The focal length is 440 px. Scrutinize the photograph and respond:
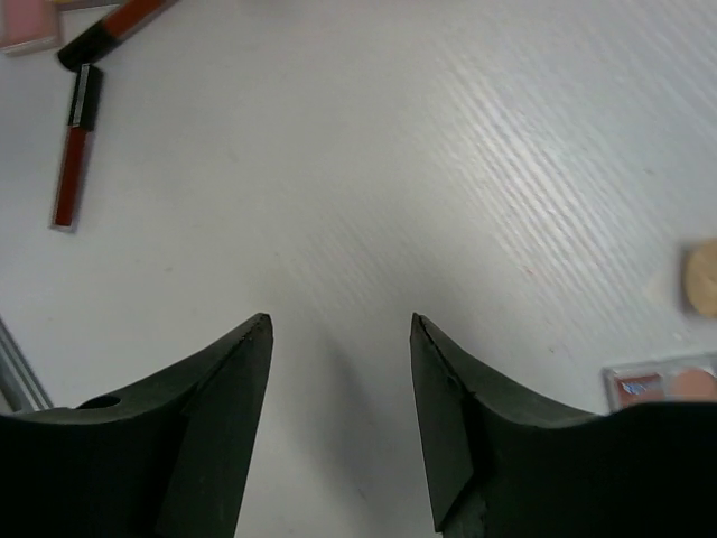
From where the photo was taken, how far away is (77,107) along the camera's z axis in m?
0.265

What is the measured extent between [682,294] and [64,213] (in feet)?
1.137

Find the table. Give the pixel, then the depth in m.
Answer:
(504, 135), 0.211 m

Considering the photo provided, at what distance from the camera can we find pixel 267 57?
240mm

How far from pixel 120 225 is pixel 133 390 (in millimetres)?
225

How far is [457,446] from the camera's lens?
82 mm

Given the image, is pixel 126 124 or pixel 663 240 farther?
pixel 126 124

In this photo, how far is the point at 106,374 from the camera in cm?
28.4

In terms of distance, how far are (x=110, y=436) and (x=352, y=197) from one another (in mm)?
191

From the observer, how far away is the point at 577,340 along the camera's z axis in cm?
20.8

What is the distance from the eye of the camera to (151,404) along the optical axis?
0.074m

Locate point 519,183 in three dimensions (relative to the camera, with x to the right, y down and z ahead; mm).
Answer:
(77, -44, 210)

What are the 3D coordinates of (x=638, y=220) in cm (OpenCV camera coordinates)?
(12.7, -2.5, 19.8)

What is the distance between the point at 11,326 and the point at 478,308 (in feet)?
1.035

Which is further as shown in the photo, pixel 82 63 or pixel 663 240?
pixel 82 63

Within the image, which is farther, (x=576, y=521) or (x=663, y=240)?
(x=663, y=240)

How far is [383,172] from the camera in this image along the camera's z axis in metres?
0.227

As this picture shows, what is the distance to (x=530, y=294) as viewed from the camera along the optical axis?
21.2cm
